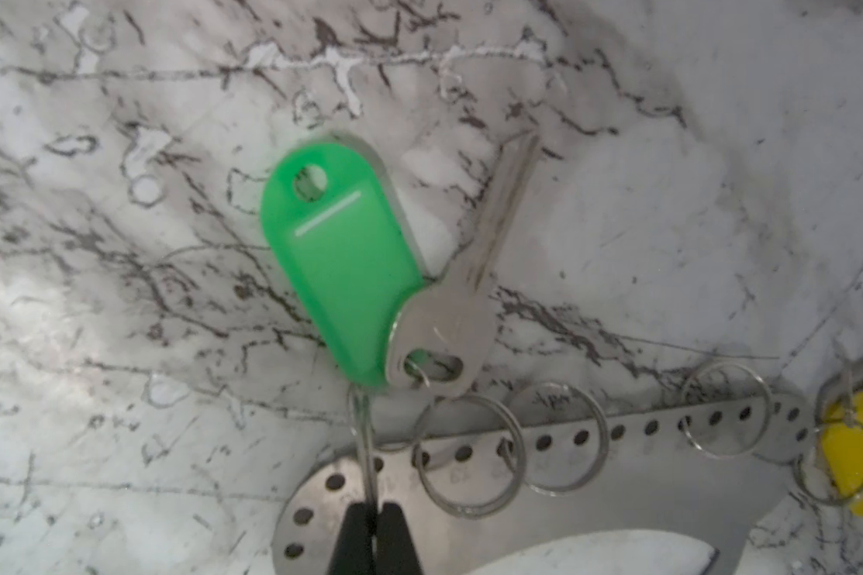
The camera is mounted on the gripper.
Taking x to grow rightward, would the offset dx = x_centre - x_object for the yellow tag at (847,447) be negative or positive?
negative

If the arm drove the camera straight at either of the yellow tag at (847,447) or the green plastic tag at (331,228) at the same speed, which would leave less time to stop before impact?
the green plastic tag

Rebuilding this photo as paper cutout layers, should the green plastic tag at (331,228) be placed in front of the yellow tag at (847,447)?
yes

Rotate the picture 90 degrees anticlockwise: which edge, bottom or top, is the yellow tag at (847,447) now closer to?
top

